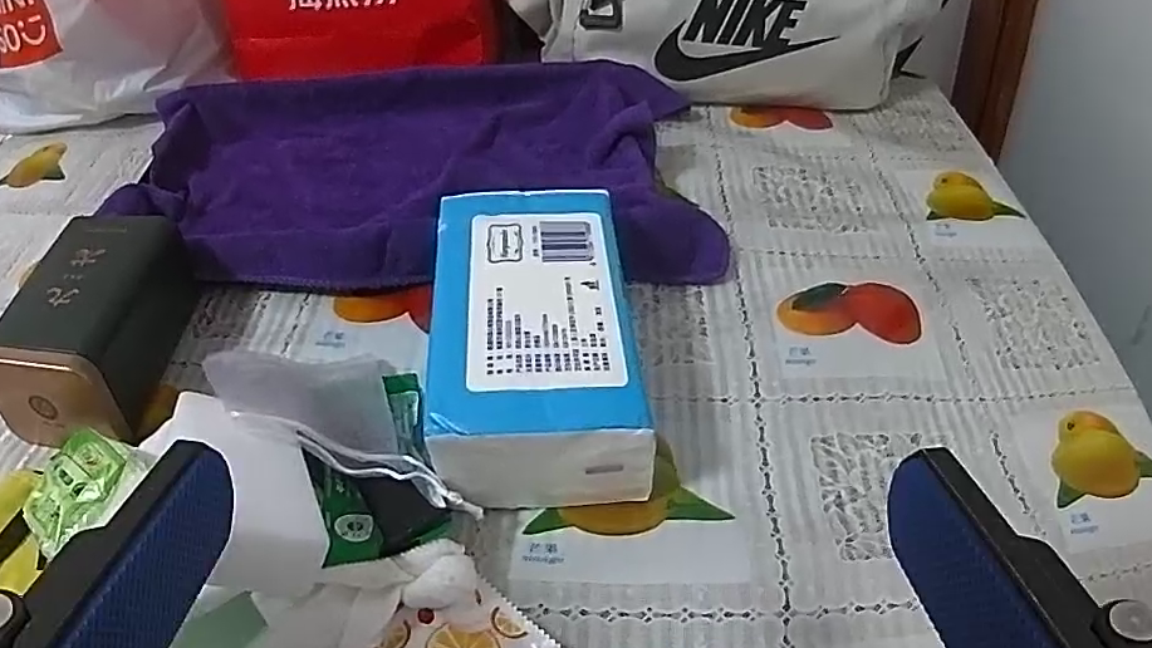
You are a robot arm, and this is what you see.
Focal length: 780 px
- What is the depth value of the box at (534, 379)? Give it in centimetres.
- Around 30.2 cm
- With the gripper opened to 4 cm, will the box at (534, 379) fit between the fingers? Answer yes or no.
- No
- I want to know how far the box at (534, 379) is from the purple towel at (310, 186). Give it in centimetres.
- Around 27.7 cm
